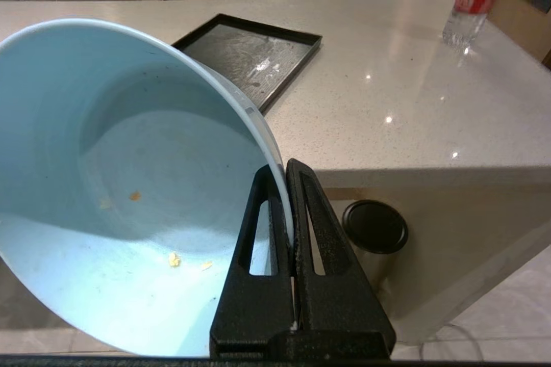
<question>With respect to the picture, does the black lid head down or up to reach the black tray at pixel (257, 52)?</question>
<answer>Up</answer>
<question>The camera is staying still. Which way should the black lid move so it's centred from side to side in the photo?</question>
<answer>Left</answer>
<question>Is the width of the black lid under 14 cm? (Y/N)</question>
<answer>N</answer>
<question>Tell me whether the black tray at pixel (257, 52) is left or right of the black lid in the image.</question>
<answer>Left</answer>
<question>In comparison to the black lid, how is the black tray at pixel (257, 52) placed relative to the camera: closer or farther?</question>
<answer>Closer</answer>
